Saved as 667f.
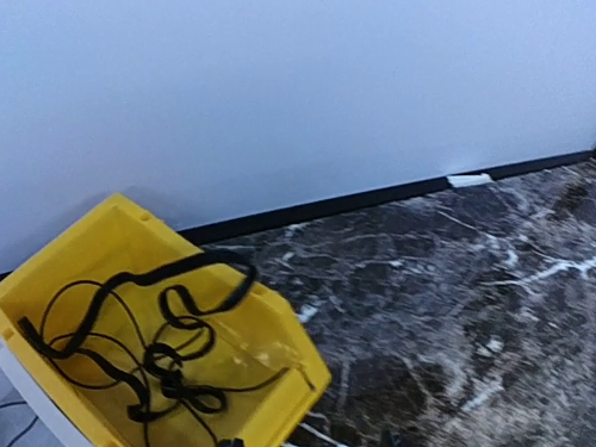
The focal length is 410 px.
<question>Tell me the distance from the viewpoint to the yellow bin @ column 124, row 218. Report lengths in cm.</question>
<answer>24.7 centimeters</answer>
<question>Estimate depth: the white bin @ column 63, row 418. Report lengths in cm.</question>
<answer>15.6 centimeters</answer>
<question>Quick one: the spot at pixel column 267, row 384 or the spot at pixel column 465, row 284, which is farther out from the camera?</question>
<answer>the spot at pixel column 465, row 284</answer>
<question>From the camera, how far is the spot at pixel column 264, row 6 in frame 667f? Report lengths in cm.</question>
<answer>24.5 centimeters</answer>
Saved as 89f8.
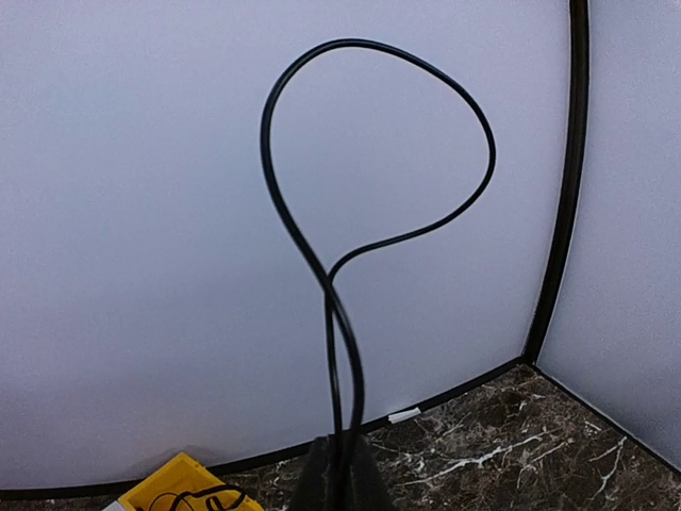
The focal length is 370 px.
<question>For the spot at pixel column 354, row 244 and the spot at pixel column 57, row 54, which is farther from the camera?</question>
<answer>the spot at pixel column 354, row 244</answer>
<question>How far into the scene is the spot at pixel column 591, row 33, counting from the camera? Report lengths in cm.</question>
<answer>49.7 centimeters</answer>
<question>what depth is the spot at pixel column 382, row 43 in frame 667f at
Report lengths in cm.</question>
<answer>30.2 centimeters</answer>
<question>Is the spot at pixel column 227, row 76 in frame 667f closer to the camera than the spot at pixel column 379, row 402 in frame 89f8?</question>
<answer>yes</answer>
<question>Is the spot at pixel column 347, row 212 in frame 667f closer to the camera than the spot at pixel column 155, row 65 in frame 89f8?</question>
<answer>no</answer>
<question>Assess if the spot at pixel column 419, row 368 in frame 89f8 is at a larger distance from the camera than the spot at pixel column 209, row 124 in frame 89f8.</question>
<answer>yes</answer>
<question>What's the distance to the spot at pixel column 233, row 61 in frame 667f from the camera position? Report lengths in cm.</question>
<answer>26.8 centimeters</answer>
